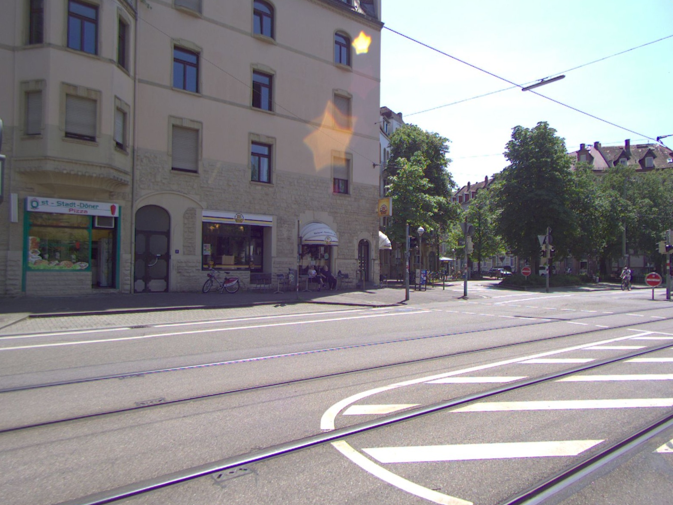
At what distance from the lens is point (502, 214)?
36.0 metres

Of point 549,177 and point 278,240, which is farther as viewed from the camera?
point 549,177

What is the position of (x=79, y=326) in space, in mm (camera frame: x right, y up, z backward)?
(-5747, -1597, -9144)

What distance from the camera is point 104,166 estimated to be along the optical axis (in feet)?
50.3

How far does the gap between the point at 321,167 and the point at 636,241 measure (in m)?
40.0

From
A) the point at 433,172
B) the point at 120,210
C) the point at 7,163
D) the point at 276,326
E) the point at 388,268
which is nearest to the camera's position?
the point at 276,326

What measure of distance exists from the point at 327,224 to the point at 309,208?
1.24 m

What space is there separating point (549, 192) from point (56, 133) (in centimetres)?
3365

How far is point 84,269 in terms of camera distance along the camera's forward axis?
1571 cm

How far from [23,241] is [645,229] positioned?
169 ft

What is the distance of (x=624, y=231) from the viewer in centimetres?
4578

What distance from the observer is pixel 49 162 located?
14.2 meters

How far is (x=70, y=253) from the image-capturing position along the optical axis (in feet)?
59.5

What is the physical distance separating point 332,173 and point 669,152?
222 feet

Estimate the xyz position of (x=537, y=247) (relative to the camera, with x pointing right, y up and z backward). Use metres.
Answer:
(16.71, 0.37, -36.18)

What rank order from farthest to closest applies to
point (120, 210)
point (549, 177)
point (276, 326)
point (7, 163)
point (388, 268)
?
1. point (388, 268)
2. point (549, 177)
3. point (120, 210)
4. point (7, 163)
5. point (276, 326)

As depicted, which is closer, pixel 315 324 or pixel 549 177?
pixel 315 324

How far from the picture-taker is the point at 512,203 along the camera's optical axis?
35104mm

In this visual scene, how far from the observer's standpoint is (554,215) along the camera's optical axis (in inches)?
1340

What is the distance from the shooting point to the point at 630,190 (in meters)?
47.2

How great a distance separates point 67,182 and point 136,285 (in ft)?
15.2

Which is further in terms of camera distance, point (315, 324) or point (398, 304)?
point (398, 304)

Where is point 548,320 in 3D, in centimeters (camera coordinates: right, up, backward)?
(563, -173, -1157)
